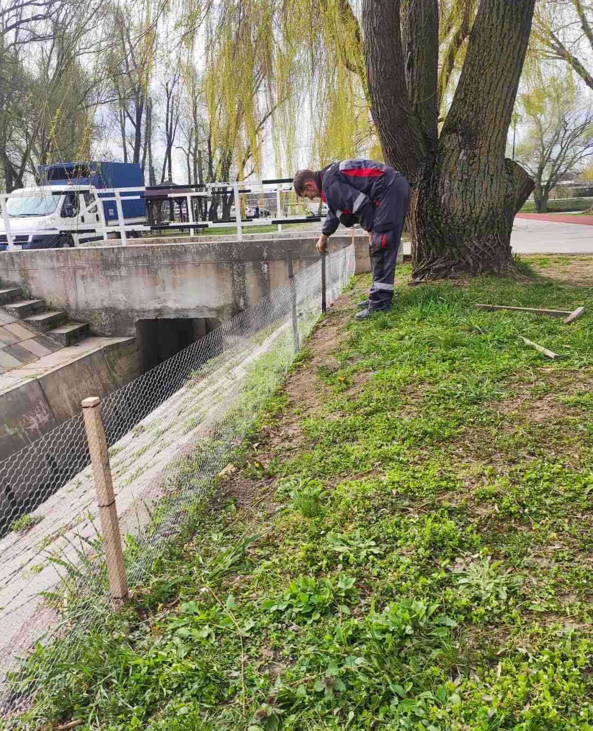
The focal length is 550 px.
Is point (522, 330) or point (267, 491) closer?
point (267, 491)

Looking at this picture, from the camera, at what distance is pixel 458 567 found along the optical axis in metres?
2.25

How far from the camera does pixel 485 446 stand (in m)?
3.09

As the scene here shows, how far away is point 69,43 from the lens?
14.2 feet

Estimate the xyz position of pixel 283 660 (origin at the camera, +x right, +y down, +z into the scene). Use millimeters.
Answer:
(-46, 1068, 2003)

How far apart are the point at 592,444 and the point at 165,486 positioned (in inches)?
94.6

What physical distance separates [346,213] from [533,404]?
10.5 feet

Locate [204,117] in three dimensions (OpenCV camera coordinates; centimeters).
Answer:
(-115, -310, 685)

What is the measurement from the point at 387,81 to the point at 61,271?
8.04 meters

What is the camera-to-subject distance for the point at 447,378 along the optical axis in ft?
13.1

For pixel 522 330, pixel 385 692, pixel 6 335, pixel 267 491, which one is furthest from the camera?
pixel 6 335

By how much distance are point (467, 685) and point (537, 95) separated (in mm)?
10446

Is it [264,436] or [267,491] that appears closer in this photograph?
[267,491]

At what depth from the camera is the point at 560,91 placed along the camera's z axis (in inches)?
443

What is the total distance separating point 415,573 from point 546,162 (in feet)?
142

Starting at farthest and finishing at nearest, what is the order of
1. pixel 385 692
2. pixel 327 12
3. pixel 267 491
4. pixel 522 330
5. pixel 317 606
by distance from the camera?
pixel 327 12 > pixel 522 330 > pixel 267 491 > pixel 317 606 > pixel 385 692

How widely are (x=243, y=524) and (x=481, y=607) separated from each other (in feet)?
4.13

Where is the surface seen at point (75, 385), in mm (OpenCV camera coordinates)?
(-3899, 357, 9708)

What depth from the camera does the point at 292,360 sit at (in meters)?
5.43

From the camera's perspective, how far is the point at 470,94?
247 inches

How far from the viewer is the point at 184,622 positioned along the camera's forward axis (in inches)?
87.2

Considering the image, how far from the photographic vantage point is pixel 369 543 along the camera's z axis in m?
2.45

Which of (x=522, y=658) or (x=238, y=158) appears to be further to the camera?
(x=238, y=158)
